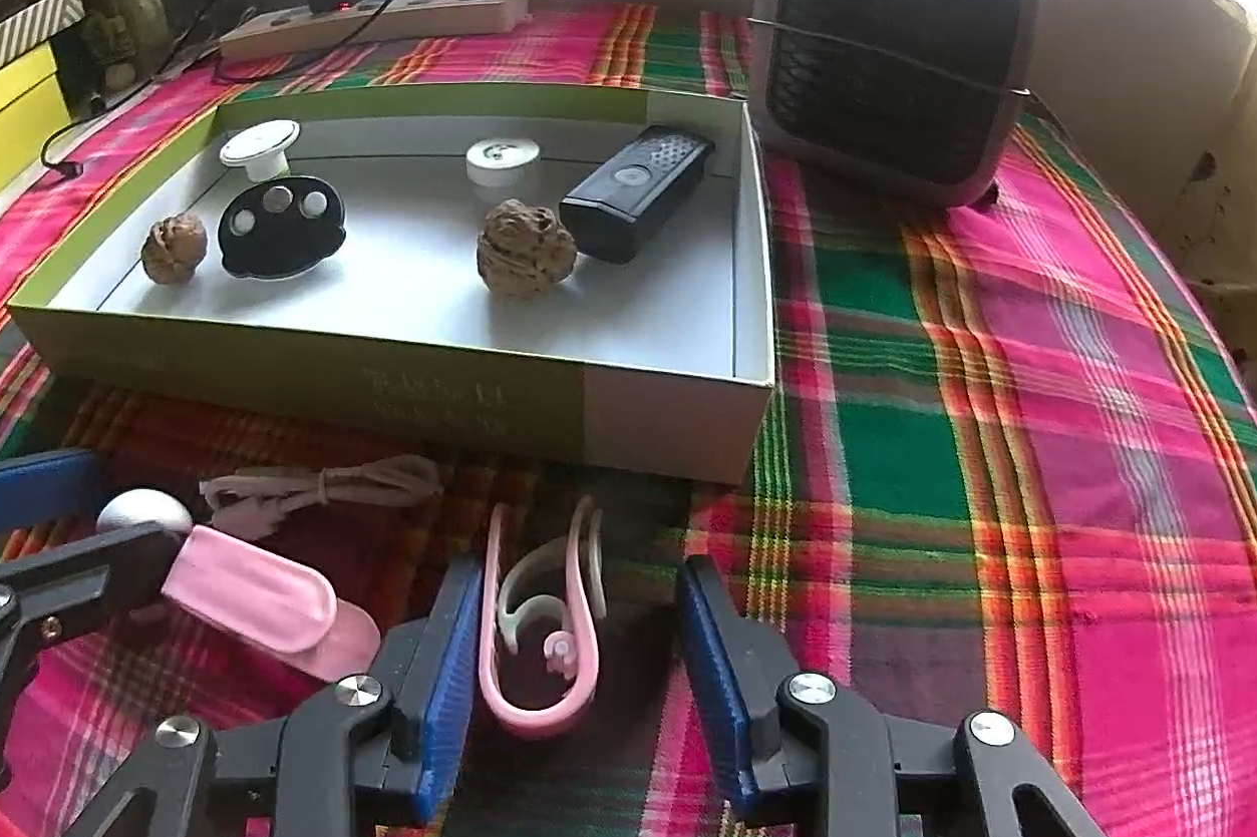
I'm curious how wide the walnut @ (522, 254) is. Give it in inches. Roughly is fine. 1 inch
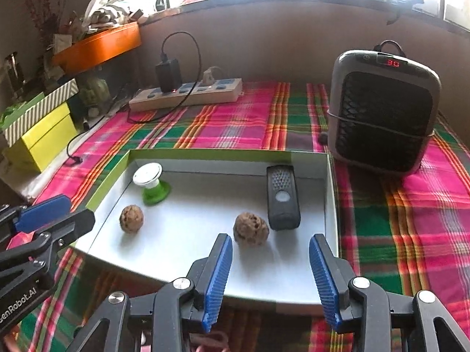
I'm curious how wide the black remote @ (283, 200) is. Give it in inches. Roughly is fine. 1 inch
